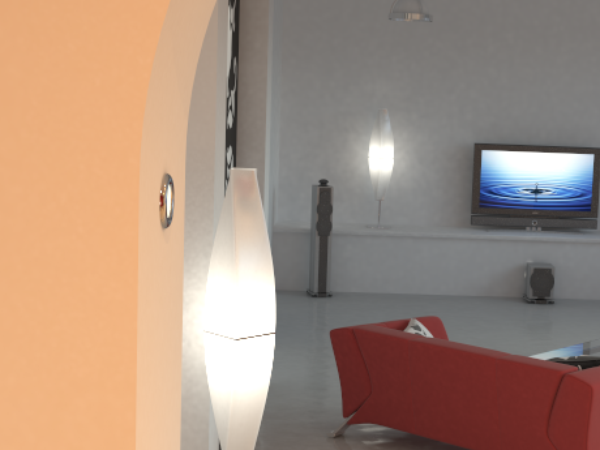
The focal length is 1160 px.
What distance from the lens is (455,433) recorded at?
21.2 ft

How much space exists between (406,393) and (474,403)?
1.57 ft

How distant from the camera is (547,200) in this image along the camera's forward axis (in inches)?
477

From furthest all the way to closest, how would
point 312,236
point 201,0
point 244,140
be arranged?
point 312,236, point 244,140, point 201,0

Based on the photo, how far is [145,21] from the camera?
1.91m

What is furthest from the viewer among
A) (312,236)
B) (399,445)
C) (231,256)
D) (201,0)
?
(312,236)

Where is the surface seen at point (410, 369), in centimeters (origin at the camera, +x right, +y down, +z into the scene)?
(63, 83, 658)

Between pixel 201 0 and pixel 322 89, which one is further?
pixel 322 89

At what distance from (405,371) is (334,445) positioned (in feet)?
2.39

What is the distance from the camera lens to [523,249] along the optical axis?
38.8 feet

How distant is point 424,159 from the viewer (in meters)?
12.4

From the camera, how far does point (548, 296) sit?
11535mm

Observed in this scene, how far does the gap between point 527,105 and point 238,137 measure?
16.5 ft

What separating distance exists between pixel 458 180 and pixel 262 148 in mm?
4672

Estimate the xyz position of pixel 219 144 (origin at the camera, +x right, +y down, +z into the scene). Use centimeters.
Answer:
(-37, -38, 552)

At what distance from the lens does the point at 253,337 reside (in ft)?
16.8

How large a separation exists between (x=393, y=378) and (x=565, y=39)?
657 cm

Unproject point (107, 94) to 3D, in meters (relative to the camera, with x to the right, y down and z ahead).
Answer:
(-0.31, -0.21, 1.93)

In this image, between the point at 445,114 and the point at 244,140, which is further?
the point at 445,114

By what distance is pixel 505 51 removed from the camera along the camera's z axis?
12.2 meters

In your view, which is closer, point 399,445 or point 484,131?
point 399,445

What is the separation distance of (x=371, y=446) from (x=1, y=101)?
17.5ft

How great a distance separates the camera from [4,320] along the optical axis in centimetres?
198
